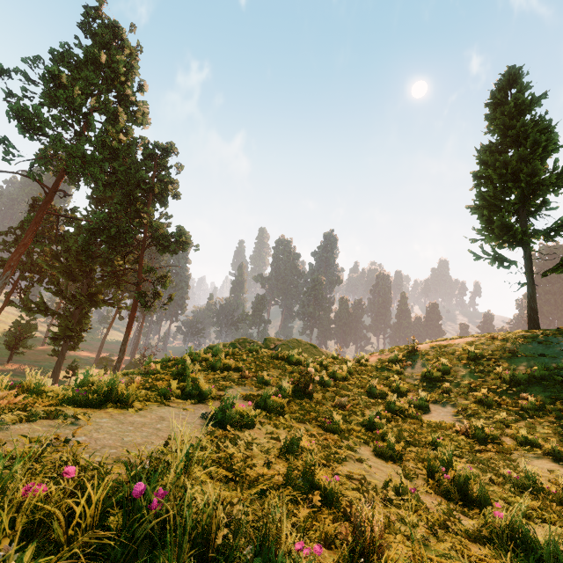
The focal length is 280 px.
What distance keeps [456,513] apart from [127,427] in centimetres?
377

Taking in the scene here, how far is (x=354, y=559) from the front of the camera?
4.56ft

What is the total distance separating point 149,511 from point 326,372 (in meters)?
9.86

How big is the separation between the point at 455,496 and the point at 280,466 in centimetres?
220

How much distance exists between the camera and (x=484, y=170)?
1650 centimetres

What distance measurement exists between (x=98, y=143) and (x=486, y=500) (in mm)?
38118

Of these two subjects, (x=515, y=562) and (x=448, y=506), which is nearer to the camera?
(x=515, y=562)

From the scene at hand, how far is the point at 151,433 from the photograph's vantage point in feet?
10.7

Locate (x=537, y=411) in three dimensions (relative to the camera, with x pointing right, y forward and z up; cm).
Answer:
(702, 771, -355)

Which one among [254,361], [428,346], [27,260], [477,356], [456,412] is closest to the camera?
[456,412]

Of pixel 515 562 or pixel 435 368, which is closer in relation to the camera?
pixel 515 562

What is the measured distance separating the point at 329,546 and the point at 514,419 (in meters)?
8.50

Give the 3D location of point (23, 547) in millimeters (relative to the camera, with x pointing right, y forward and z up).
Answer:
(-991, 1080, -1021)

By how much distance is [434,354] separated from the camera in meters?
12.7

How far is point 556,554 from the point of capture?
2430 millimetres

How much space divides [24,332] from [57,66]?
132 ft

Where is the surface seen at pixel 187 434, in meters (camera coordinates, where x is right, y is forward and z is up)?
(-0.54, 1.61, -0.88)

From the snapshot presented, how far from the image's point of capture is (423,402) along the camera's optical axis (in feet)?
27.8

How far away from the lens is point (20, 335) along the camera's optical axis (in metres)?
44.0

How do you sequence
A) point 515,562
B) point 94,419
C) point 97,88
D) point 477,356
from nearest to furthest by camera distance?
1. point 515,562
2. point 94,419
3. point 477,356
4. point 97,88

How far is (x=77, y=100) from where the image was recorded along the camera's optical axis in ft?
86.7

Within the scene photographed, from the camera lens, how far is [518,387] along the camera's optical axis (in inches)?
349

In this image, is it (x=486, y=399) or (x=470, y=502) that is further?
(x=486, y=399)
